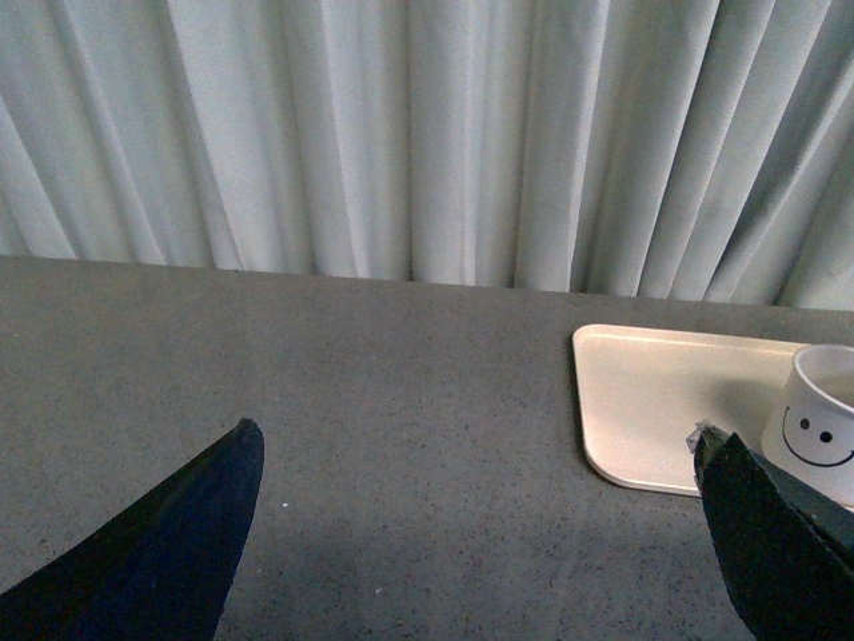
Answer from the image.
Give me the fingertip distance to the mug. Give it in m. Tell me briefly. Straight-line range from the fingertips to the mug: 0.377 m.
